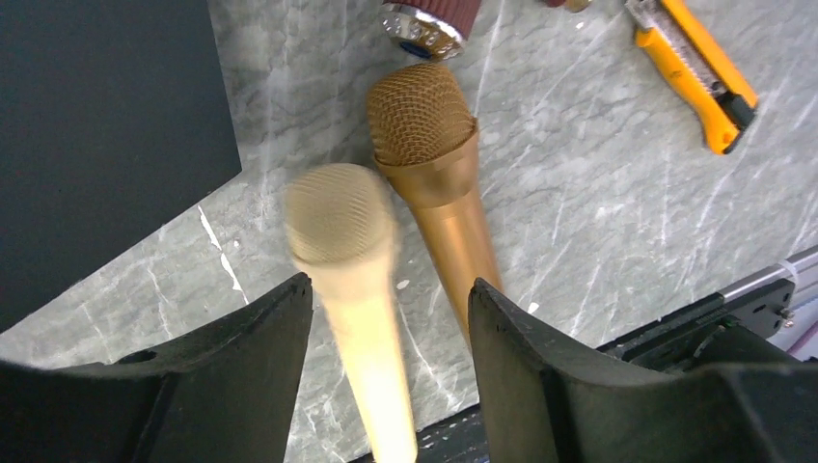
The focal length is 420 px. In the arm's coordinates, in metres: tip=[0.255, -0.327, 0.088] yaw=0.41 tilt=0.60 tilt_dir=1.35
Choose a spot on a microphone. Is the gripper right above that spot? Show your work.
Microphone: at (341, 227)
Where the gripper would land: (367, 249)
Error right in the image ≈ -0.009 m
Error up in the image ≈ 0.009 m
Image right, in the arm's axes = (cos(yaw), sin(yaw)) = (cos(0.41), sin(0.41)) = (0.917, 0.399)
Image up, in the arm's axes = (-sin(yaw), cos(yaw)) = (-0.399, 0.917)
Move = error right * image right + error up * image up = -0.009 * (0.917, 0.399) + 0.009 * (-0.399, 0.917) = (-0.012, 0.005) m
Goal = tip + move = (0.255, -0.327) + (-0.012, 0.005) = (0.243, -0.322) m
Length of the move = sqrt((-0.012)^2 + 0.005^2) = 0.013 m
Lined up (within 0.02 m)? 0.013 < 0.02, so yes
